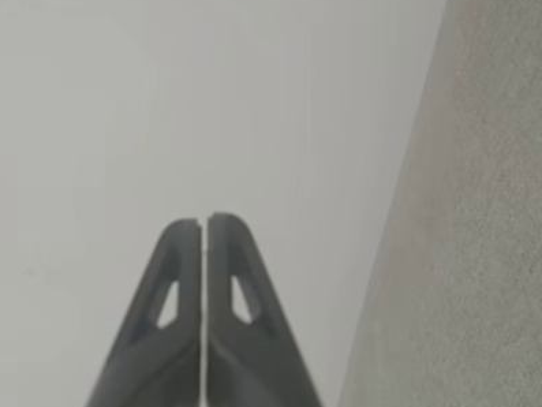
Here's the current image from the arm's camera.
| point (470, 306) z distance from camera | 34cm |
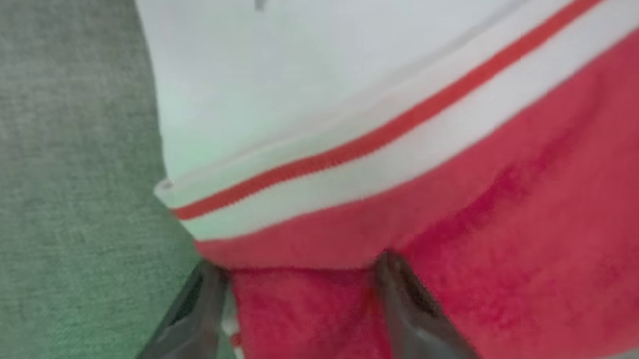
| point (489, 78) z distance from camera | 10cm |
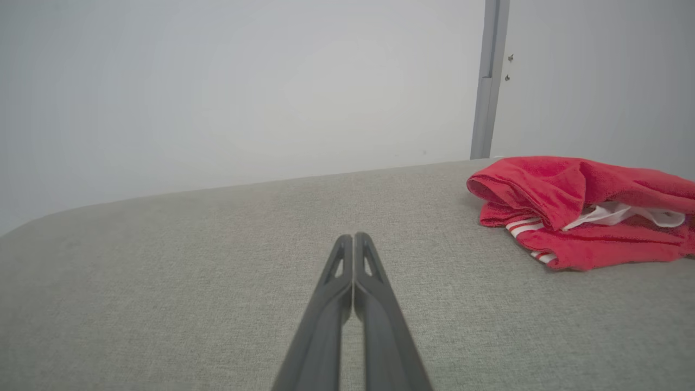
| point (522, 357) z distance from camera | 16cm |
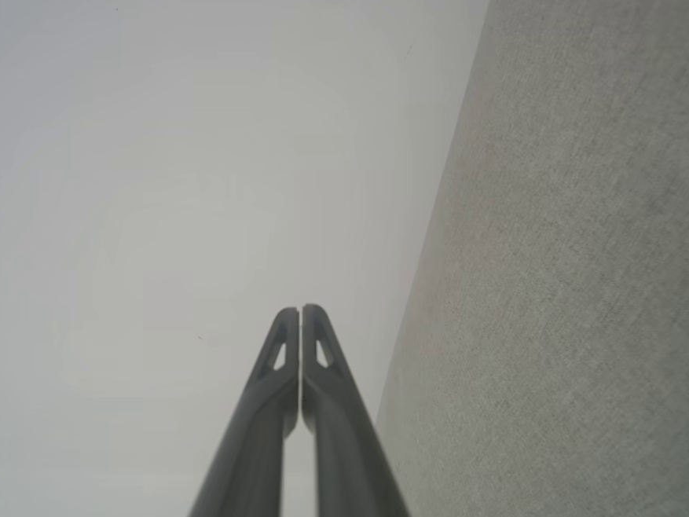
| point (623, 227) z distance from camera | 17cm |
